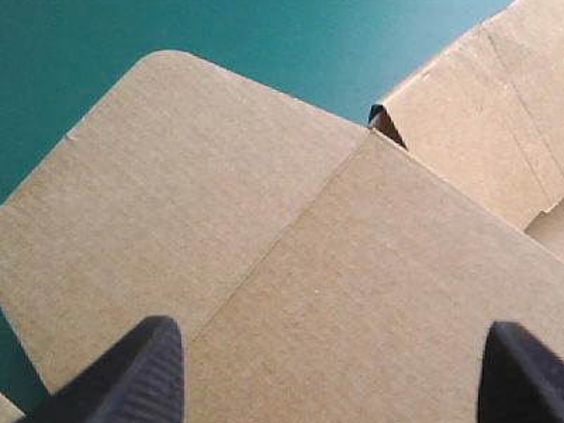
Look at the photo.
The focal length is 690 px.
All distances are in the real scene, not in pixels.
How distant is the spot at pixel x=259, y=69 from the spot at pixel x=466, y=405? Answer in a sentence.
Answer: It's about 280 mm.
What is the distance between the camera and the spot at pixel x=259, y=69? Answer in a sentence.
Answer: It's about 463 mm away.
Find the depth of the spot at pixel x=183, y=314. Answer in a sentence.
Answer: That's 277 mm.
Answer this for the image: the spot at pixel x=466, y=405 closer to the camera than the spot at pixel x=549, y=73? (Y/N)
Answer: Y.
